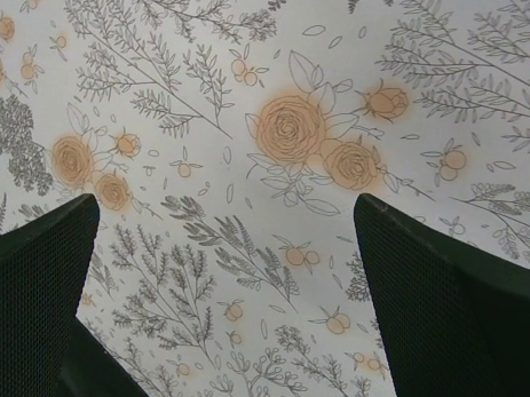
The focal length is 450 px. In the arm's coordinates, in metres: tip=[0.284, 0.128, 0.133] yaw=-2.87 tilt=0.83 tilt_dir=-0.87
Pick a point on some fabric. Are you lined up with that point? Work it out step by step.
Fabric: at (222, 49)
Where the gripper would land if lowered vertically: (315, 152)
Gap right in the image ≈ -0.058 m
Gap up in the image ≈ 0.060 m
Image right, in the arm's axes = (cos(yaw), sin(yaw)) = (cos(-2.87), sin(-2.87)) = (-0.963, -0.268)
Image up, in the arm's axes = (-sin(yaw), cos(yaw)) = (0.268, -0.963)
Move = gap right × image right + gap up × image up = -0.058 × (-0.963, -0.268) + 0.060 × (0.268, -0.963) = (0.072, -0.042) m
New position = tip + move = (0.284, 0.128) + (0.072, -0.042) = (0.356, 0.086) m
Distance to move = √(0.072² + (-0.042)²) = 0.083 m
Lined up (within 0.02 m)? 0.083 ≥ 0.02, so no
